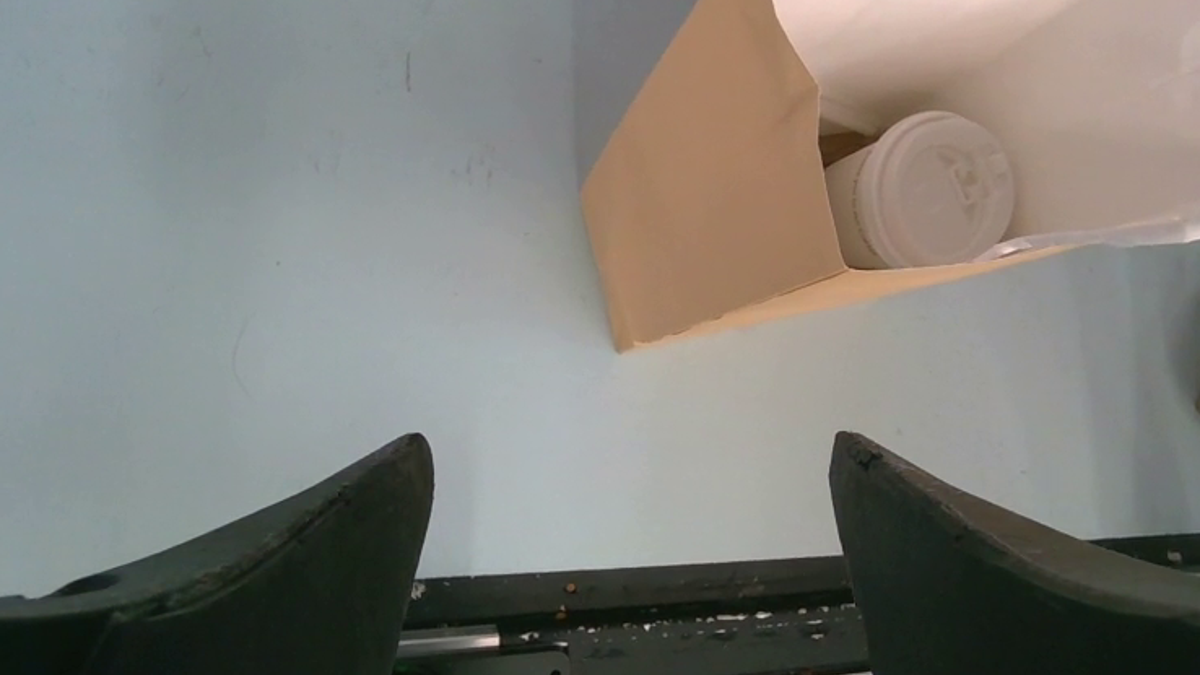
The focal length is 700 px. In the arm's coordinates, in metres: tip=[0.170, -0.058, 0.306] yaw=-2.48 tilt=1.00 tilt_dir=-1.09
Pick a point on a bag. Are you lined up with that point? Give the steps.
Bag: pixel (1114, 69)
Where the gripper would land if lowered straight down: (504, 436)
Offset right in the picture ~ 0.257 m
Offset up in the picture ~ 0.169 m
Picture right, in the arm's axes = (cos(yaw), sin(yaw)) = (cos(-2.48), sin(-2.48)) = (-0.789, -0.614)
Picture up, in the arm's axes = (-sin(yaw), cos(yaw)) = (0.614, -0.789)
Move = offset right * picture right + offset up * picture up = 0.257 * (-0.789, -0.614) + 0.169 * (0.614, -0.789) = (-0.099, -0.291) m
New position = tip + move = (0.170, -0.058) + (-0.099, -0.291) = (0.071, -0.349) m
Distance to move = sqrt((-0.099)**2 + (-0.291)**2) = 0.307 m
Lined up (within 0.02 m)? 0.307 >= 0.02, so no
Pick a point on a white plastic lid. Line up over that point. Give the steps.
White plastic lid: pixel (934, 195)
Where the gripper would land if lowered straight down: (504, 436)
Offset right in the picture ~ 0.212 m
Offset up in the picture ~ 0.127 m
Picture right, in the arm's axes = (cos(yaw), sin(yaw)) = (cos(-2.48), sin(-2.48)) = (-0.789, -0.614)
Picture up, in the arm's axes = (-sin(yaw), cos(yaw)) = (0.614, -0.789)
Move = offset right * picture right + offset up * picture up = 0.212 * (-0.789, -0.614) + 0.127 * (0.614, -0.789) = (-0.089, -0.230) m
New position = tip + move = (0.170, -0.058) + (-0.089, -0.230) = (0.081, -0.288) m
Distance to move = sqrt((-0.089)**2 + (-0.230)**2) = 0.247 m
Lined up before moving (within 0.02 m)? 0.247 >= 0.02, so no
